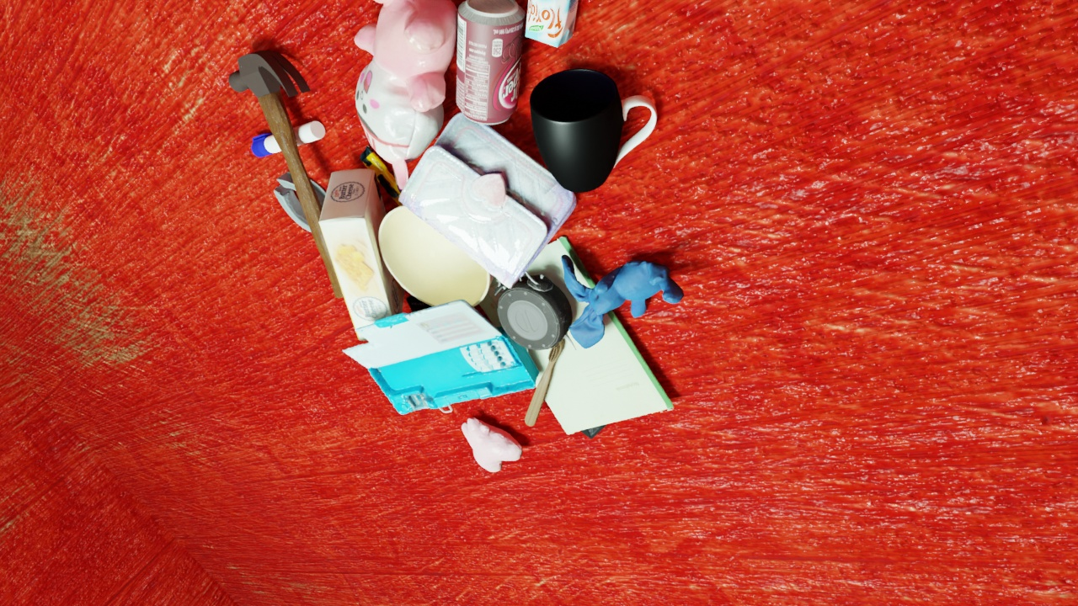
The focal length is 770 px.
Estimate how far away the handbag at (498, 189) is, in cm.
82.5
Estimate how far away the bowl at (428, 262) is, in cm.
93.9
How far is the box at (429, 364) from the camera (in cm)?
101.3
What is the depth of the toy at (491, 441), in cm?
118.1
